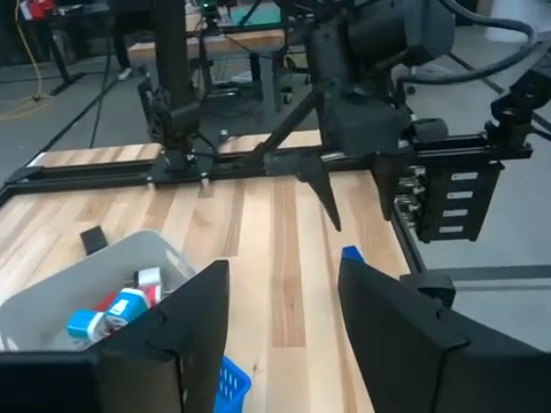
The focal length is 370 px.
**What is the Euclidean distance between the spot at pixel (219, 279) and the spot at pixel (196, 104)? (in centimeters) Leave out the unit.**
61.5

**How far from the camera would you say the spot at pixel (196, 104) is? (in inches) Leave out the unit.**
25.9

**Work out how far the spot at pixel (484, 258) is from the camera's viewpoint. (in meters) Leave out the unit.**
1.704

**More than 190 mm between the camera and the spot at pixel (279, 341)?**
Yep.

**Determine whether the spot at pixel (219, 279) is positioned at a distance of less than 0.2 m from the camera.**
Yep.

